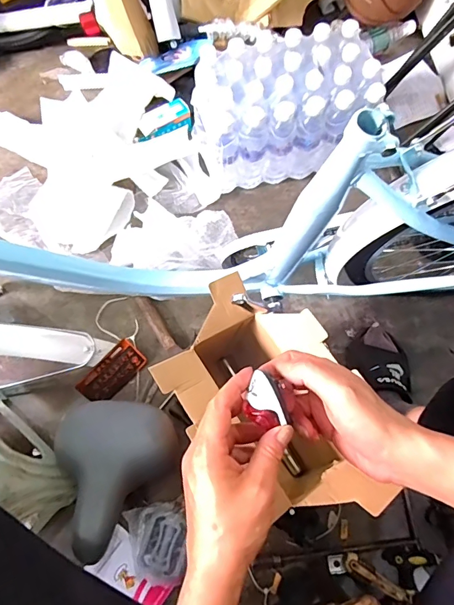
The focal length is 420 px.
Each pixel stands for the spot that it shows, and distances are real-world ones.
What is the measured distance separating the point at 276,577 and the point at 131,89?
42.67 inches

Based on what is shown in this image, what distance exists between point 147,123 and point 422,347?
796mm

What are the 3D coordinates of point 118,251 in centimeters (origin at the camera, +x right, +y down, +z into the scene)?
(-21.7, -10.1, 83.7)

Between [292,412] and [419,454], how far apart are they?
0.11 m

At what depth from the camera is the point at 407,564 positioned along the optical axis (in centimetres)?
70.8

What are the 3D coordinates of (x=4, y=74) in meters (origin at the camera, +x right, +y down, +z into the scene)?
(-0.593, -0.606, 1.110)

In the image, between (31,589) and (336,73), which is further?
(336,73)

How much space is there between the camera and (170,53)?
3.595 ft

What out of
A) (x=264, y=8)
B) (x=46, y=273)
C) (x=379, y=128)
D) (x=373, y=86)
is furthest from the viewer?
(x=264, y=8)

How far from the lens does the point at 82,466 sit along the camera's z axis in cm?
63.6

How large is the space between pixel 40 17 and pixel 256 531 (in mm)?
1282

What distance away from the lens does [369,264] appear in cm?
67.0

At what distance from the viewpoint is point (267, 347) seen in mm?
680

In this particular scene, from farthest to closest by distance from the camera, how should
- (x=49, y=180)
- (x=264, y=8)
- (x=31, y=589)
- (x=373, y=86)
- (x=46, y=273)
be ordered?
(x=264, y=8), (x=49, y=180), (x=373, y=86), (x=46, y=273), (x=31, y=589)

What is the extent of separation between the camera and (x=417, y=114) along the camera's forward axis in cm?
106.8

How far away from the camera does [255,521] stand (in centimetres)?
31.5

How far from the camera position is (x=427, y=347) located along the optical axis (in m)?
0.87

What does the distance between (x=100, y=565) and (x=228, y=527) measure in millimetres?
516

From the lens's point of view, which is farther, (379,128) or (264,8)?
(264,8)

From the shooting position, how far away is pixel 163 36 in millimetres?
1030

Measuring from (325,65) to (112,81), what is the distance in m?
0.50

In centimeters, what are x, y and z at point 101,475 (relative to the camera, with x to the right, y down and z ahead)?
(-18.8, 26.0, 62.6)
